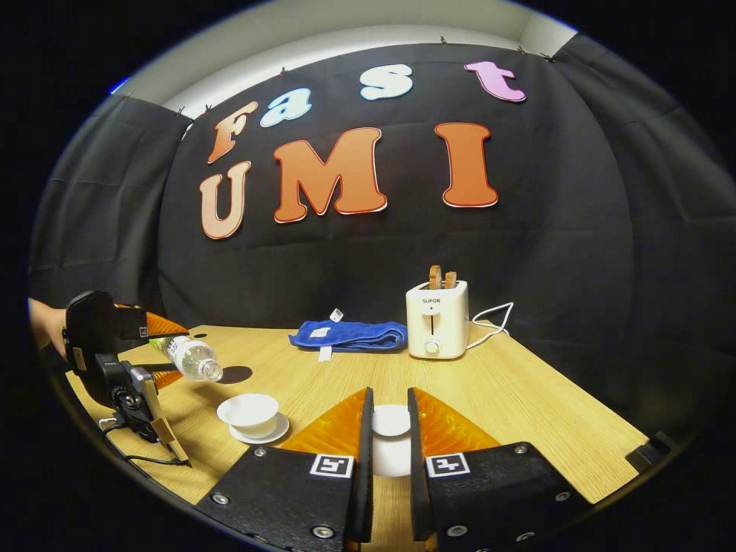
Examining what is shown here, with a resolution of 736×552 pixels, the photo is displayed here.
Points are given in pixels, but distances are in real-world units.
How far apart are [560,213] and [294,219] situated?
79.4cm

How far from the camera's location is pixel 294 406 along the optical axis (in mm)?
327

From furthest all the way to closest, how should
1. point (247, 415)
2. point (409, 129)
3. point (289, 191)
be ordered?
point (289, 191) > point (409, 129) > point (247, 415)

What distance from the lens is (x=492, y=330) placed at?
22.68 inches

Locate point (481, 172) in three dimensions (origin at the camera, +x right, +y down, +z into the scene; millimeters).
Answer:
(303, -326, 563)

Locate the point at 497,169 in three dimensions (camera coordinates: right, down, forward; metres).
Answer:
(0.348, -0.335, 0.547)

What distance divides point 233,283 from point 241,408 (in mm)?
700

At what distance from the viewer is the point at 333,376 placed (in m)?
0.440

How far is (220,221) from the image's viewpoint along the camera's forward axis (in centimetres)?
82.6

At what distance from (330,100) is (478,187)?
2.140 ft

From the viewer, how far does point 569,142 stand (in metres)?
0.435

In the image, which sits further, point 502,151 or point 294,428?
point 502,151

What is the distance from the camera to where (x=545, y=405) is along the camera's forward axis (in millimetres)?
225

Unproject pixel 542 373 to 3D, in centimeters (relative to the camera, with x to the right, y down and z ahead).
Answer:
(29.3, 18.9, 30.9)

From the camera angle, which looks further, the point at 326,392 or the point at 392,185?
the point at 392,185

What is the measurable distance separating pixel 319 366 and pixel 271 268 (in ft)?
1.459

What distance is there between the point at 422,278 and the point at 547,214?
1.386ft

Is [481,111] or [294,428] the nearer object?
[294,428]

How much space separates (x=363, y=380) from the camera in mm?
417

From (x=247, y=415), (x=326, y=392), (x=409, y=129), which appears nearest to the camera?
(x=247, y=415)

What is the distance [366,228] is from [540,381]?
0.603 metres

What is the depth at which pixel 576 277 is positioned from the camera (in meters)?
0.497

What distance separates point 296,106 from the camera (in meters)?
0.727
